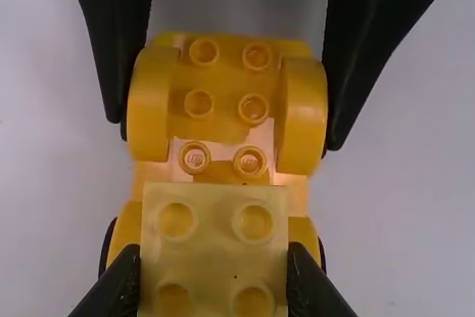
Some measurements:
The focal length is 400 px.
Query: wrist camera: gripper needs up or down to point at the pale yellow four-stud brick located at (216, 222)?
Result: Up.
